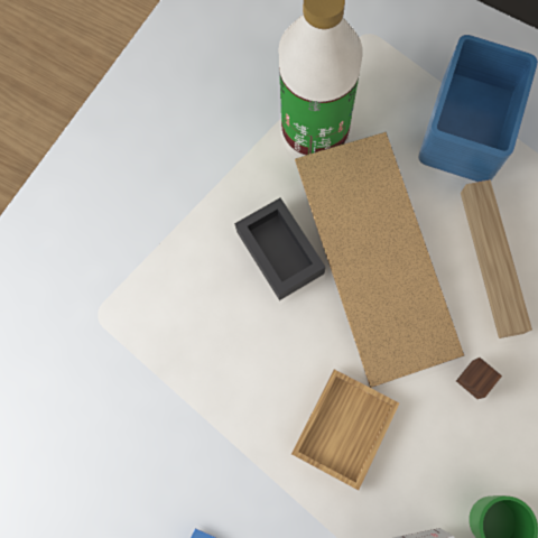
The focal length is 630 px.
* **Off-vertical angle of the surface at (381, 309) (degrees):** 82
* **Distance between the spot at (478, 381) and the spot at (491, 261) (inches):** 4
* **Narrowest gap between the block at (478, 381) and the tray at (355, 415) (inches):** 2
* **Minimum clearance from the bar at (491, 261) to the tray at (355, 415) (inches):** 4
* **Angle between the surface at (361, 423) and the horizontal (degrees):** 0
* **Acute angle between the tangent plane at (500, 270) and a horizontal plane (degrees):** 0
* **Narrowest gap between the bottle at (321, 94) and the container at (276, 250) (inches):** 2
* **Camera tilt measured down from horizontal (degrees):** 74
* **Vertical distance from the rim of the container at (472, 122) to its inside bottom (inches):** 2
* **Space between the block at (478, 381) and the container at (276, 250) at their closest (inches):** 6
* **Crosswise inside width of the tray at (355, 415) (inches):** 2
